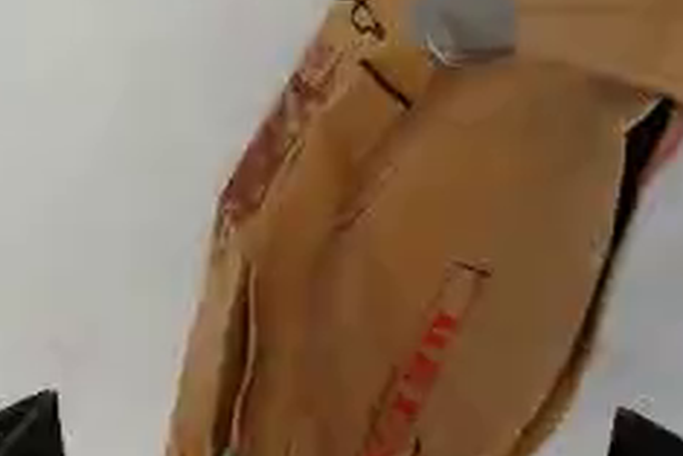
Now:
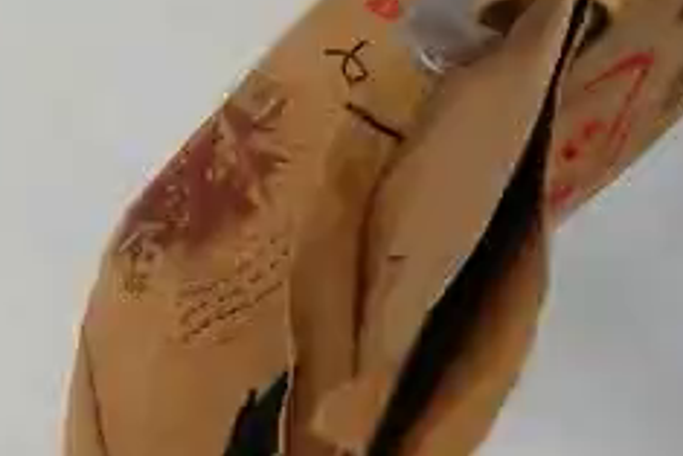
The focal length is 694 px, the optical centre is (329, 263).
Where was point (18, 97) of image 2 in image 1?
out of view
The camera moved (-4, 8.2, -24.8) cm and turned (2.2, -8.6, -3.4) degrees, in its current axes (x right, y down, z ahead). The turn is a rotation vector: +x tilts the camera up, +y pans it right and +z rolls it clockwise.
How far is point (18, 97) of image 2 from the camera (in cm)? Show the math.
Match in image 1: out of view, so can't triangulate
Depth ~ 74.3 cm
